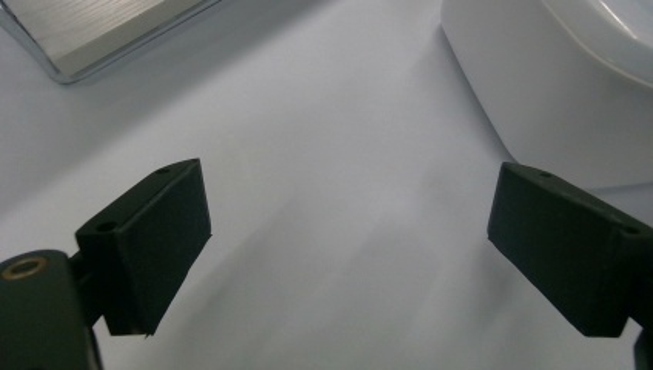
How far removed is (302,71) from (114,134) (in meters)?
0.089

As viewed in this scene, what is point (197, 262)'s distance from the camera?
118 millimetres

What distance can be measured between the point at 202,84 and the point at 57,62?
6.3 cm

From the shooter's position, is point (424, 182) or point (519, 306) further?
point (424, 182)

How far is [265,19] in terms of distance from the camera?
0.582ft

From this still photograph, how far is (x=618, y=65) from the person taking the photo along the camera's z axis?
7.8 cm

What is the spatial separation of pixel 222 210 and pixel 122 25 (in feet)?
0.351

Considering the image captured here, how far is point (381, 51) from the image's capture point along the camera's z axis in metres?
0.164

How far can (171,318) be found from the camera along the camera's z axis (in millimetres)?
110

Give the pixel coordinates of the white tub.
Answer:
(555,76)

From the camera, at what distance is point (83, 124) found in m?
0.149

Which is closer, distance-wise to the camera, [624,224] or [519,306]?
[624,224]

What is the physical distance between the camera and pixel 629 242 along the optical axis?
2.52 inches

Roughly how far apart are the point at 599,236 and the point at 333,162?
0.088 meters

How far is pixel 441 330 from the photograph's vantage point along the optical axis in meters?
0.106

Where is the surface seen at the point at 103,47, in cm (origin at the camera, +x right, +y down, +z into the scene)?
(-10.5, -6.5, 15.6)

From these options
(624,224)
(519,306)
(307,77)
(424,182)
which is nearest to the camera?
(624,224)

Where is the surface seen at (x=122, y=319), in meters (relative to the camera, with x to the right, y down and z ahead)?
(-0.043, 0.028, 0.069)
